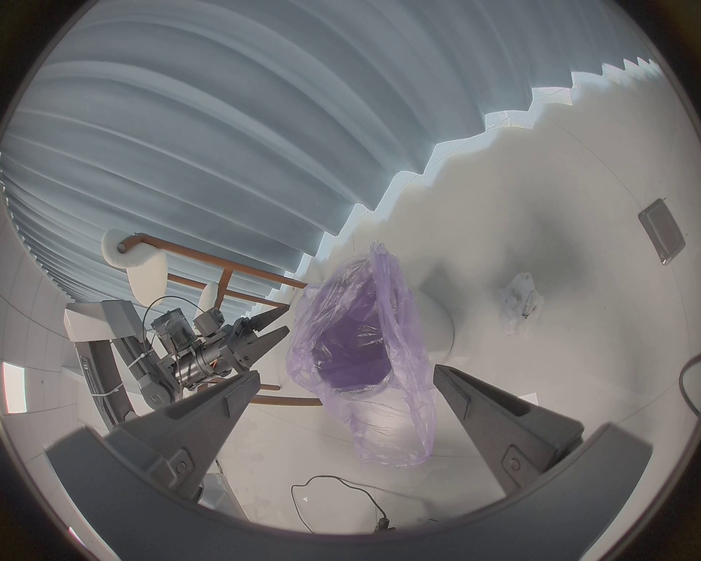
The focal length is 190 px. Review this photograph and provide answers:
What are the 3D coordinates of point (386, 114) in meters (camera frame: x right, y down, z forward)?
(0.101, -0.451, 0.406)

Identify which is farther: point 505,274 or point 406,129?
point 406,129

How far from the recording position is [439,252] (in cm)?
45.9

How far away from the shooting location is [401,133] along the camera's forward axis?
1.509ft

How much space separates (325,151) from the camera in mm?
501

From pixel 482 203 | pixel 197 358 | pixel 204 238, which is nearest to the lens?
pixel 197 358

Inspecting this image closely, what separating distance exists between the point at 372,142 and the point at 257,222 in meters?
0.523

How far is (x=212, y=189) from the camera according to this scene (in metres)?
0.556

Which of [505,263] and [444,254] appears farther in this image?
[444,254]

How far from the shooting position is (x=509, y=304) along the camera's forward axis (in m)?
0.278

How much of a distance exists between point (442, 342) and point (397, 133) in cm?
57.0

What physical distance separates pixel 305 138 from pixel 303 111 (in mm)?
78

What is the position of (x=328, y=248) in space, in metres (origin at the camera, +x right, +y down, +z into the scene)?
(-0.099, -0.152, 0.877)

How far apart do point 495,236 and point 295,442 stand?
1.025 meters

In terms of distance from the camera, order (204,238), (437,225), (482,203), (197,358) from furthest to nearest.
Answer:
1. (204,238)
2. (437,225)
3. (482,203)
4. (197,358)

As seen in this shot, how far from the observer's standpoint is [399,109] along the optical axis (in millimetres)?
397

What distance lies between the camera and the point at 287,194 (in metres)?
0.617

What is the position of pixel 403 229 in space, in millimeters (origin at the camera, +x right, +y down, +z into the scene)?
(167, -160, 560)

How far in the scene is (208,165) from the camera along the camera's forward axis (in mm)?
445

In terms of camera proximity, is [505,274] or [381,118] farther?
[381,118]

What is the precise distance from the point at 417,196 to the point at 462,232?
21.0 centimetres

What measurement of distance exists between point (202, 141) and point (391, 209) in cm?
65.7

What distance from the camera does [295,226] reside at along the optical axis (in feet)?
2.596
